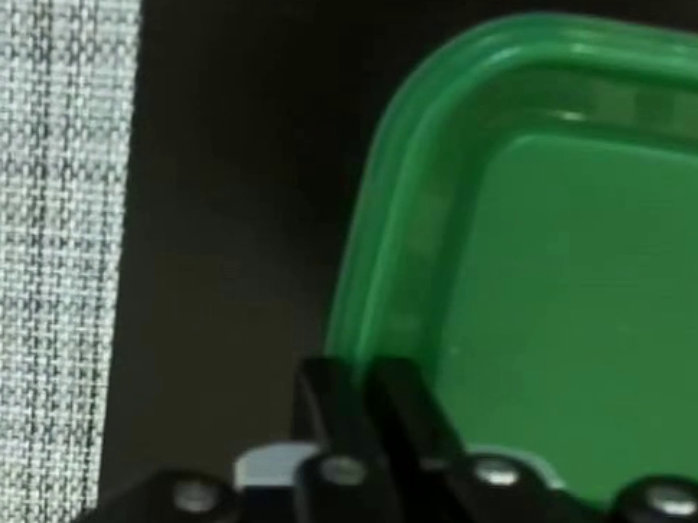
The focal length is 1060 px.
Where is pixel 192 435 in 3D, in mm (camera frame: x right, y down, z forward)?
(-35, 39, 230)

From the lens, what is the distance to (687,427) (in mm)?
189

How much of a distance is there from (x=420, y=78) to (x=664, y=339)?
0.059 meters

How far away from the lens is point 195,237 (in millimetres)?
215

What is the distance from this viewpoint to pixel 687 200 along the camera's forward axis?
176 mm

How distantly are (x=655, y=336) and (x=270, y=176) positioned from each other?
7.7 centimetres

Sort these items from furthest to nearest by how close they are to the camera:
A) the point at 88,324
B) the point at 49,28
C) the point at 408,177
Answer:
the point at 88,324 > the point at 49,28 > the point at 408,177

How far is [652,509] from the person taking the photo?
4.97 inches

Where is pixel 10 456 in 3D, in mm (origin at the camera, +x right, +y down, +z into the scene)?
(-76, 44, 228)

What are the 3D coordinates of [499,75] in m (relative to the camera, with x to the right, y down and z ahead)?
(0.021, -0.027, 0.163)

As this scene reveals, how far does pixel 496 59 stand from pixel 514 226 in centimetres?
2.7

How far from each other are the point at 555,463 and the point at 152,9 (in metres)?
0.109

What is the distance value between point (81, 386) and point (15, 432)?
2.0cm

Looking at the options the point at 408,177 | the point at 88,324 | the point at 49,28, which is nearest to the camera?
the point at 408,177

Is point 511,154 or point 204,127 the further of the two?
point 204,127

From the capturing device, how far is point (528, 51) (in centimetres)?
16.2

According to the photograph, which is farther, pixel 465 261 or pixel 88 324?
pixel 88 324

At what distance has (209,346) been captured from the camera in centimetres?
22.3

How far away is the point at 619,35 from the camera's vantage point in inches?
6.62

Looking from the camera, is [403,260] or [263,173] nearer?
[403,260]

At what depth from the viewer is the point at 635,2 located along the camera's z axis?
0.684 ft

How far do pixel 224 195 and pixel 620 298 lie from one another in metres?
0.078

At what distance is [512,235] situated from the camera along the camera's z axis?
17.3 centimetres
